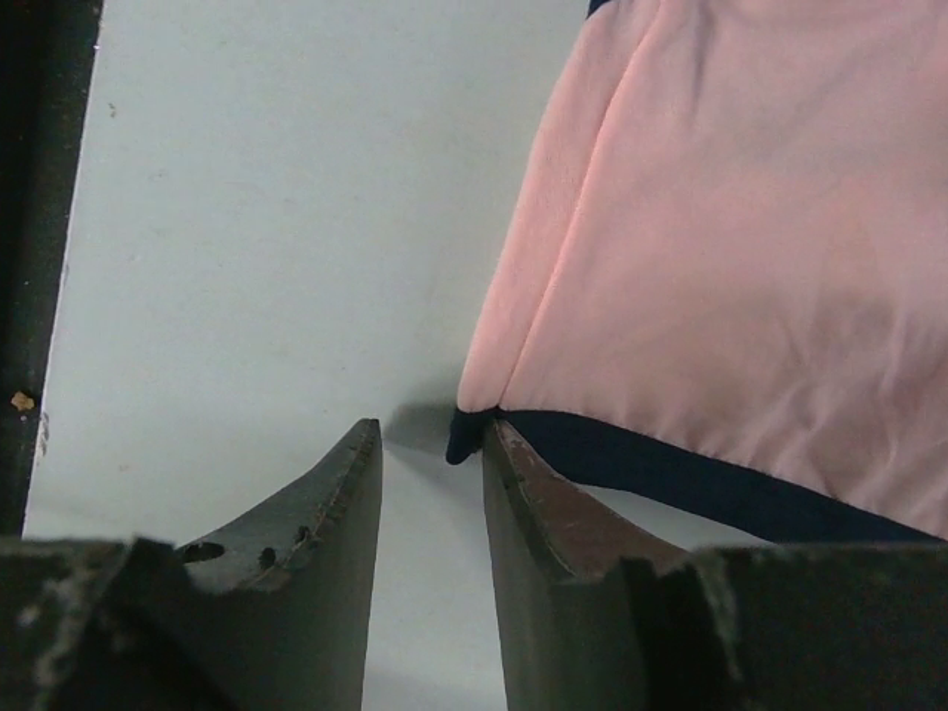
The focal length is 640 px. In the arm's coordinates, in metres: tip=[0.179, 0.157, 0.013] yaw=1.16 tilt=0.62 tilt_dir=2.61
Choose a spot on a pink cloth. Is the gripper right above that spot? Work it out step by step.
Pink cloth: at (770, 299)
Where the gripper would land: (428, 421)
Gap right in the image ≈ 0.082 m
Gap up in the image ≈ 0.029 m
Image right, in the arm's axes = (cos(yaw), sin(yaw)) = (cos(1.16), sin(1.16)) = (0.399, 0.917)
Image up, in the arm's axes = (-sin(yaw), cos(yaw)) = (-0.917, 0.399)
Move = gap right · image right + gap up · image up = 0.082 · (0.399, 0.917) + 0.029 · (-0.917, 0.399) = (0.006, 0.087) m
Target = tip + move = (0.179, 0.157) + (0.006, 0.087) = (0.185, 0.244) m
Length of the move = √(0.006² + 0.087²) = 0.087 m
Lined up (within 0.02 m)? 0.087 ≥ 0.02, so no
